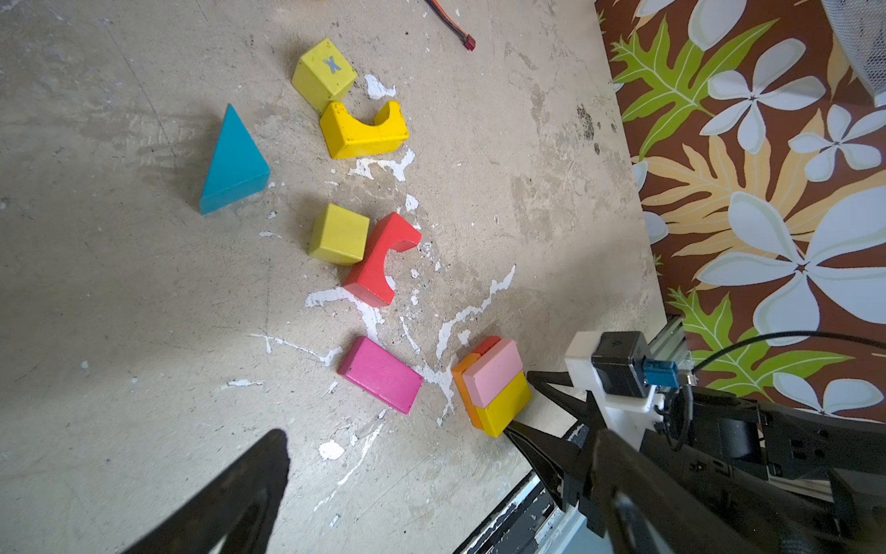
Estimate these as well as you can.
Input: Closer to the gripper's fingertips: the magenta brick at (370, 368) or the orange block at (472, 356)? Return JSON.
Output: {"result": "magenta brick"}
Input: Moving the orange block at (472, 356) horizontally to reach the plain yellow cube at (324, 75): right or left? Return JSON.
Output: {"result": "left"}
Input: up or down in the image to move the gripper toward the plain yellow cube at (324, 75)? Return JSON.
Output: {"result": "up"}
